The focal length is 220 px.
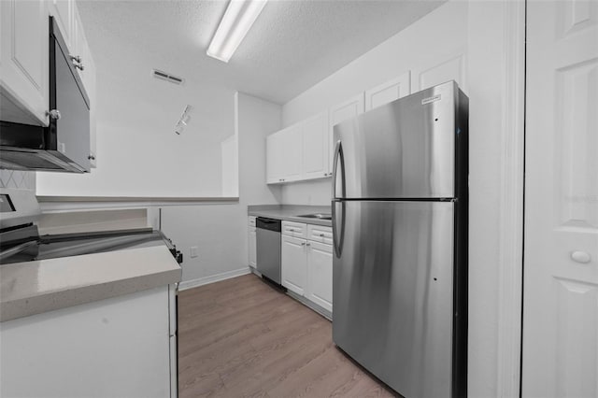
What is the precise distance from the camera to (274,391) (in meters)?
1.26

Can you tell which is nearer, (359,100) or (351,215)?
(351,215)

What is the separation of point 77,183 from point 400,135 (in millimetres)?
5477

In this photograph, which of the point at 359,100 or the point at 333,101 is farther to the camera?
the point at 333,101

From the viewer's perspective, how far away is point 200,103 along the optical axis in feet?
11.8

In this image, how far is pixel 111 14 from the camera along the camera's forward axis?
1.78 m

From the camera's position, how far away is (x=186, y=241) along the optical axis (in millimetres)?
2725

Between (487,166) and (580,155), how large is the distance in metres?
0.29

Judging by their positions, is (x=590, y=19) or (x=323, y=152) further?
(x=323, y=152)

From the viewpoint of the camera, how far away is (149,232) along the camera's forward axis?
1.34 meters

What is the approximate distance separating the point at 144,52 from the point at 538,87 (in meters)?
3.10

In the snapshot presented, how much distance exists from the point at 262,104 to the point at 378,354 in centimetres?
335

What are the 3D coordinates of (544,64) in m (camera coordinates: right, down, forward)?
(1.06, -0.58, 0.96)

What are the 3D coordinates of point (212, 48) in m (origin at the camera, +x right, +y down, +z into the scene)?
(-0.83, -1.46, 2.14)

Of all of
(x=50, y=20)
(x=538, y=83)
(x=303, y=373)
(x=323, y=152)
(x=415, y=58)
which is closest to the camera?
(x=50, y=20)

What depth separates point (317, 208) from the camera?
9.59 ft

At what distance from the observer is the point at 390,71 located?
7.02 feet

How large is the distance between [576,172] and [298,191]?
8.58ft

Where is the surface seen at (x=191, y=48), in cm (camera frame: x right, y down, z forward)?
(-106, -149, 218)

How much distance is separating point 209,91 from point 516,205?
3.48 meters

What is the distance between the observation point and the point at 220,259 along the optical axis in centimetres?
296

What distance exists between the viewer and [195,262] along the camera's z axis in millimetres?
2760

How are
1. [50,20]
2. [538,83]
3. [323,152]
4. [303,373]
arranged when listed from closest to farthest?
[50,20]
[538,83]
[303,373]
[323,152]
